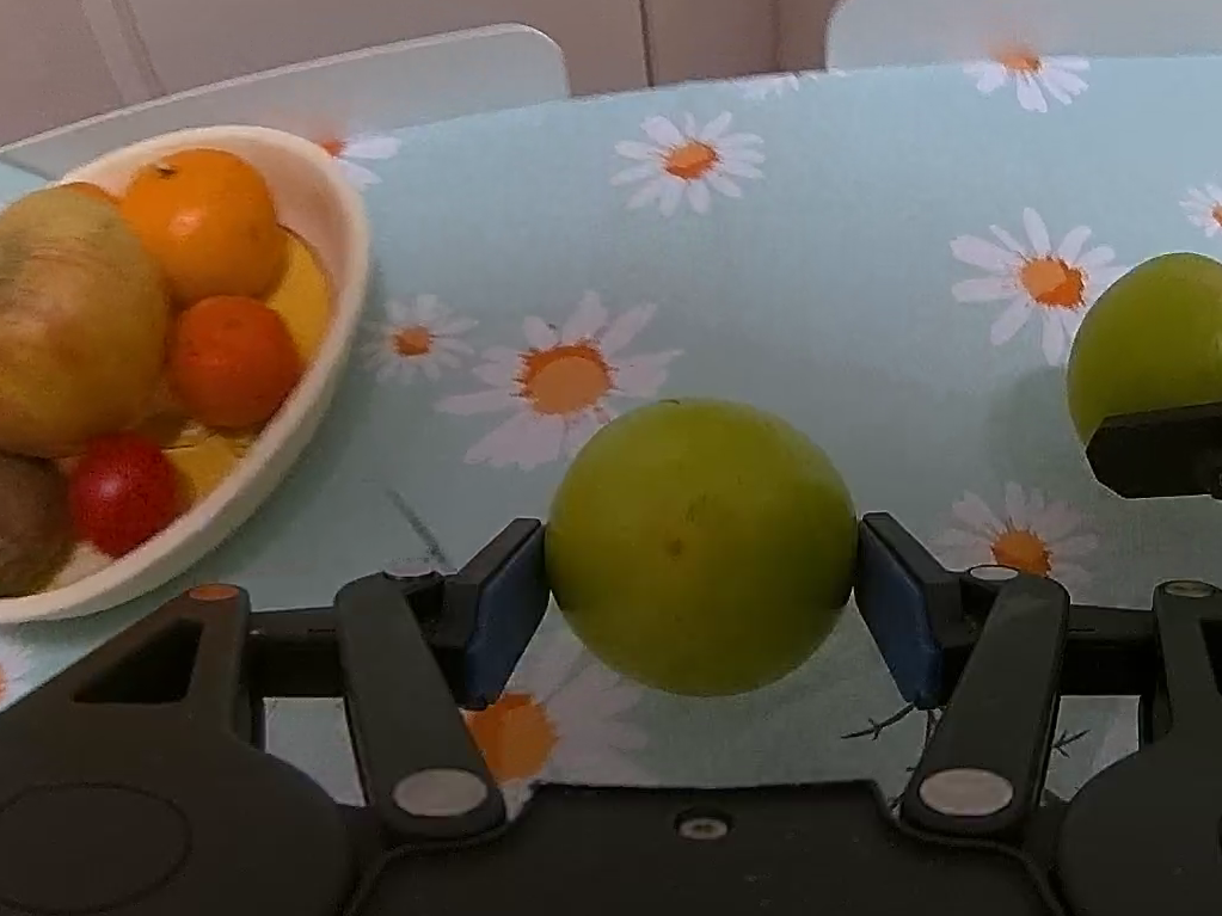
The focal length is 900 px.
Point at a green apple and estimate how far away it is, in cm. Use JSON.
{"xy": [700, 545], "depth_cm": 12.3}
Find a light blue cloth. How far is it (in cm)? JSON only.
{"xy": [834, 249], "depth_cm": 28.3}
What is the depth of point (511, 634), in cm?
11.7
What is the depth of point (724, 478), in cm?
12.7
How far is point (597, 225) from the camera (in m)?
0.296
